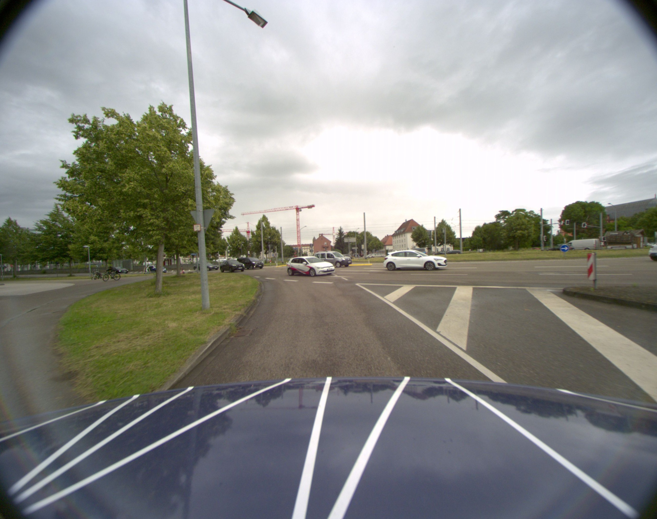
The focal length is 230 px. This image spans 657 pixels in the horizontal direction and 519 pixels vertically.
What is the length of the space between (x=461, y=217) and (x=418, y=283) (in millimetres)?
38319

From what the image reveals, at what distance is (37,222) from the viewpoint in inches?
1551

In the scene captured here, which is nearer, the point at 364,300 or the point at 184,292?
the point at 364,300

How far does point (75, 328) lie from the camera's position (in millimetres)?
6357

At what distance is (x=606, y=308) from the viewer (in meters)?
5.39

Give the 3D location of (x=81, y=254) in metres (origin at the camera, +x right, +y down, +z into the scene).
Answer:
(-42.37, -1.28, 39.39)

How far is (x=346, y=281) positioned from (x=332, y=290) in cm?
260

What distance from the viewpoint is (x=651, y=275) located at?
975cm

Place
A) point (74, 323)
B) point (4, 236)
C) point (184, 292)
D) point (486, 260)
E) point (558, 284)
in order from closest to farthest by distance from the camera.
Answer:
point (74, 323)
point (558, 284)
point (184, 292)
point (486, 260)
point (4, 236)

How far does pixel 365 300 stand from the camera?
26.1 feet

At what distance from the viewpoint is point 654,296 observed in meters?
5.79

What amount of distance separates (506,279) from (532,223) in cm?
7400

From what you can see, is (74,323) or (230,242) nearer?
(74,323)

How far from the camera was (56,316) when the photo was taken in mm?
8067

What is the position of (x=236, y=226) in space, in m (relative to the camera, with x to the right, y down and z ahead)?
(-29.91, -11.30, 74.16)

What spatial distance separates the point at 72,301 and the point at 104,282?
640 inches

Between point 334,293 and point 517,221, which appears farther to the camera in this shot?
point 517,221

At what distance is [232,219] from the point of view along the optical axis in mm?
21275

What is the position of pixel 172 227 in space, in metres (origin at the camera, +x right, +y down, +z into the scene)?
(-7.58, -1.66, 11.13)

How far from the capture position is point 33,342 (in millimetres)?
5339

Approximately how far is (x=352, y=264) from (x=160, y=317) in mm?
23132

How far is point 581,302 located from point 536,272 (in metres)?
8.08

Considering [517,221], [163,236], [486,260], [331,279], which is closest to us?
[163,236]
